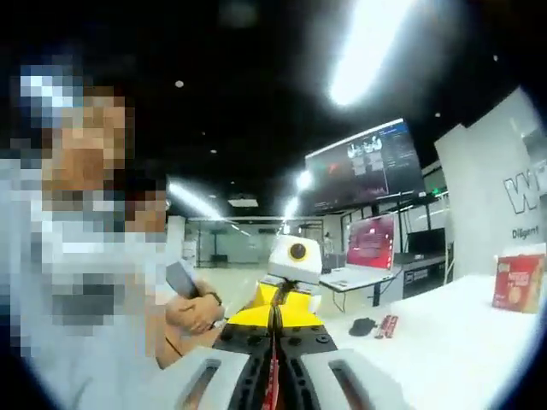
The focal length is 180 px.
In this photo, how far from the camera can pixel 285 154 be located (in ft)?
9.902

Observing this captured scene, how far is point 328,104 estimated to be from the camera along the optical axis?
71.36 inches

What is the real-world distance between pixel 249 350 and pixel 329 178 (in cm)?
89.8

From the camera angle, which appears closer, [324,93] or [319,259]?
[319,259]

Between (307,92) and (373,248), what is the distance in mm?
1858

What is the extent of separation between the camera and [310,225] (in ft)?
17.827

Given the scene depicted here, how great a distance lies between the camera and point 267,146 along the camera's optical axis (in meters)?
2.786

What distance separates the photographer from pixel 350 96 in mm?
1422

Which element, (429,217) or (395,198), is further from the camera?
(429,217)

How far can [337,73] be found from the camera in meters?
1.315

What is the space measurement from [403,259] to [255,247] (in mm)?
3778

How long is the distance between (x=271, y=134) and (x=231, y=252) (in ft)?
11.331

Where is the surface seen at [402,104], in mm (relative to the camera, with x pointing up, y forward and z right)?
(1465, 1477, 1607)

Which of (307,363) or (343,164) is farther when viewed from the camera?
(343,164)

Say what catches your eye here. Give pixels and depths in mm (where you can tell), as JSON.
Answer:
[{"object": "red box", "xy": [518, 282]}, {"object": "pouch", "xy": [273, 381]}, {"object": "red sachet", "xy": [387, 325], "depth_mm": 392}, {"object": "open laptop", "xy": [359, 272], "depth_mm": 699}]

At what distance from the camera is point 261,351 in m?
0.061

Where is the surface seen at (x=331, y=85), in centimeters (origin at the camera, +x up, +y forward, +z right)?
(149.5, 151.1, 62.1)

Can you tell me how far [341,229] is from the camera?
5301mm
